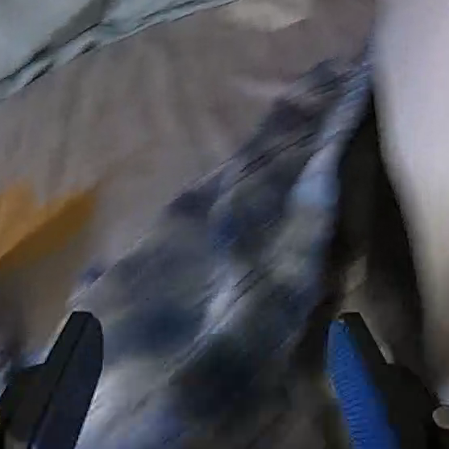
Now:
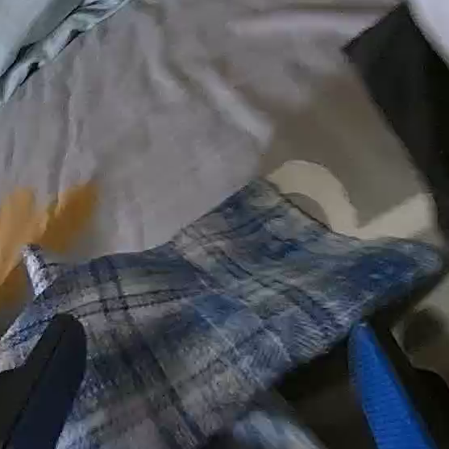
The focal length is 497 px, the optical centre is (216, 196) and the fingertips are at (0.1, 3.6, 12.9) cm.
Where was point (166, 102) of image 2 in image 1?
[166, 135]
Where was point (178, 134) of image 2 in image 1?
[175, 167]
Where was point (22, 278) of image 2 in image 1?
[15, 263]
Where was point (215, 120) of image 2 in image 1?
[209, 162]
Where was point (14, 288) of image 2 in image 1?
[6, 270]
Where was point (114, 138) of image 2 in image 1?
[115, 156]
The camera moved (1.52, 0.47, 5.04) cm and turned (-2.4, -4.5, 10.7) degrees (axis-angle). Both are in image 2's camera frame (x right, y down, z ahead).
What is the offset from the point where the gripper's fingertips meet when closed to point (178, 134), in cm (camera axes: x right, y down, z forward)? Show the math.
In image 1: (175, 167)
Lens distortion: small
Corrected for the turn = (175, 167) rotated by (2.4, 4.5, -10.7) degrees = (207, 151)
Disparity in x = 207 - 178 = 29 px
Pixels from centre = 207 - 216 = -9 px
Depth = (focal length * move right - pixels from centre * move ahead) / disparity = (497 * 1.52 - (-9) * 5.04) / 29 = (755.44 - (-45.36)) / 29 = 800.8 / 29 = 27.6 cm
Right of the camera = (x - centre x) * depth / focal length = (178 - 216) * 27.6 / 497 = -2.1 cm
Down from the camera = (y - centre y) * depth / focal length = (134 - 196) * 27.6 / 497 = -3.4 cm
From the fingertips = (right, down, depth) - fingertips = (-2.1, -3.4, 27.6) - (0.1, 3.6, 12.9) = (-2.2, -7.0, 14.7) cm
Between the fingers? no
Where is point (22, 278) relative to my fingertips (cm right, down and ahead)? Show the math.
In image 1: (15, 263)
Lens distortion: noticeable, but triangulation still works here
Corrected for the turn = (15, 263) rotated by (2.4, 4.5, -10.7) degrees = (73, 272)
Disparity in x = 73 - 22 = 51 px
Pixels from centre = 73 - 216 = -143 px
Depth = (focal length * move right - pixels from centre * move ahead) / disparity = (497 * 1.52 - (-143) * 5.04) / 51 = (755.44 - (-720.72)) / 51 = 1476.16 / 51 = 28.9 cm
Right of the camera ~ -12.1 cm
Down from the camera ~ 5.1 cm
From the fingertips = (right, down, depth) - fingertips = (-12.1, 5.1, 28.9) - (0.1, 3.6, 12.9) = (-12.2, 1.5, 16.0) cm
Between the fingers? no
